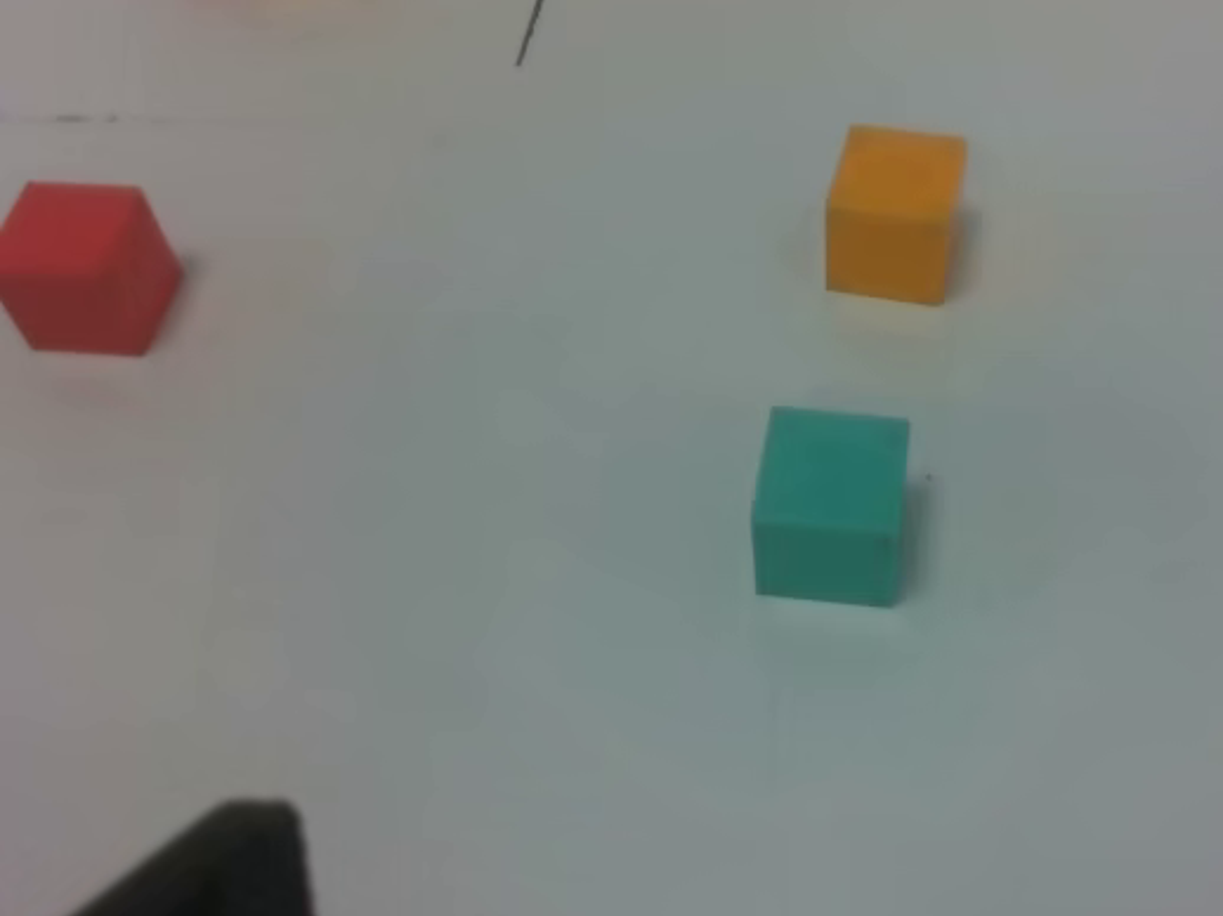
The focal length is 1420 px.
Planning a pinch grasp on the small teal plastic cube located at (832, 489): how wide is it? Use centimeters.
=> The breadth of the small teal plastic cube located at (832, 489) is about 4.1 cm.
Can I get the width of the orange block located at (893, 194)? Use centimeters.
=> The orange block located at (893, 194) measures 4.0 cm across.
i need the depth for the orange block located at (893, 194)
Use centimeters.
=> Along the camera's viewing axis, the orange block located at (893, 194) is 46.0 cm out.
